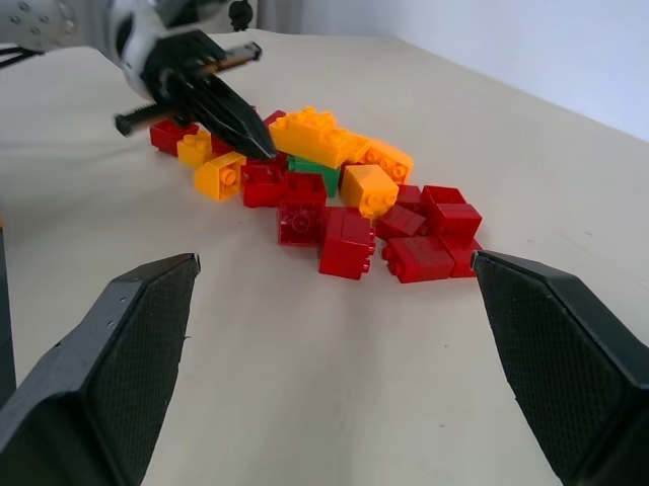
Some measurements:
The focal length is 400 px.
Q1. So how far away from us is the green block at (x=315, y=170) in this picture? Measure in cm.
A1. It's 32.0 centimetres away.

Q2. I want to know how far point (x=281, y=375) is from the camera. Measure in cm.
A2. Depth: 20.1 centimetres.

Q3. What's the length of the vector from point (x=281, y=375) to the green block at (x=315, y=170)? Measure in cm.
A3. About 17.2 centimetres, straight-line.

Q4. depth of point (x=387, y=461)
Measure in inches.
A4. About 6.8 inches.

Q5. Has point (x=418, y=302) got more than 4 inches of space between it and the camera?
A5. yes

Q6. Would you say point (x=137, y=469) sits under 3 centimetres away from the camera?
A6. no

